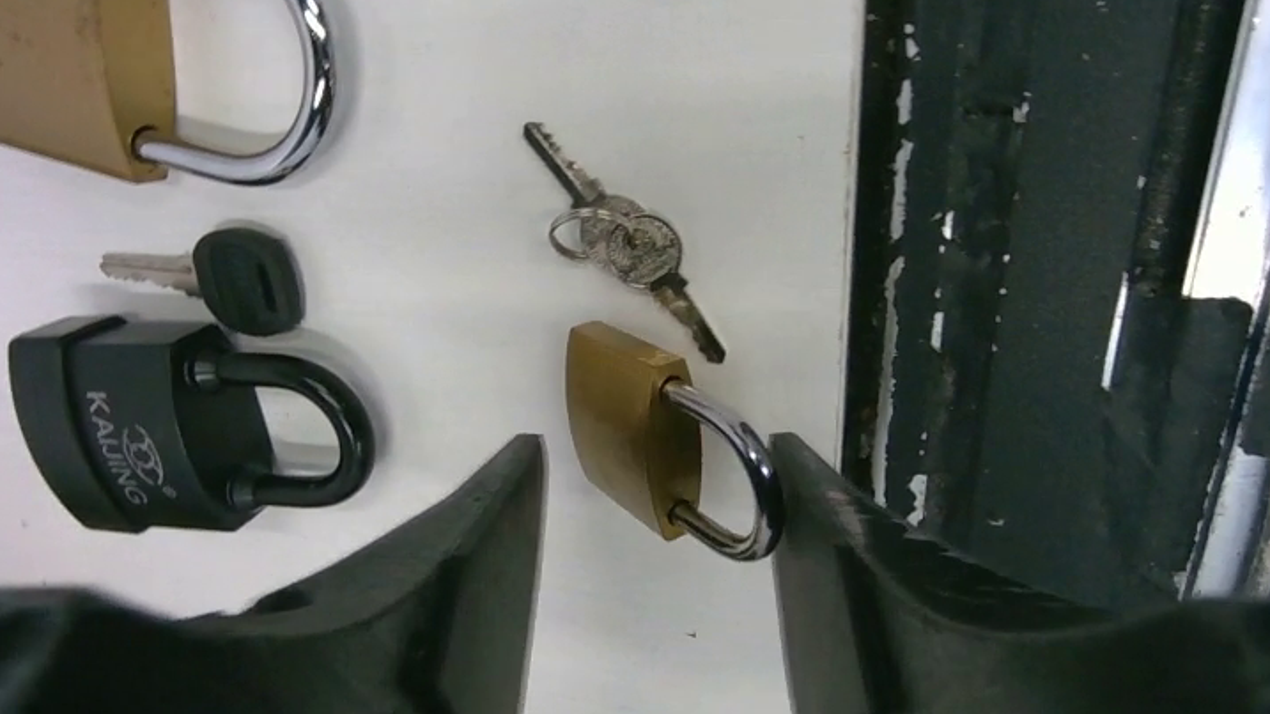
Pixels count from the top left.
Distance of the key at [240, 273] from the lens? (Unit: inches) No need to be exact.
about 7 in

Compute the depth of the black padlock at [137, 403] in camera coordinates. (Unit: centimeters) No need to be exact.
about 18 cm

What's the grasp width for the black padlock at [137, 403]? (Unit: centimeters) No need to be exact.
about 5 cm

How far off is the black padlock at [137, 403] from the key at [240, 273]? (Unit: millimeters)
about 39 mm

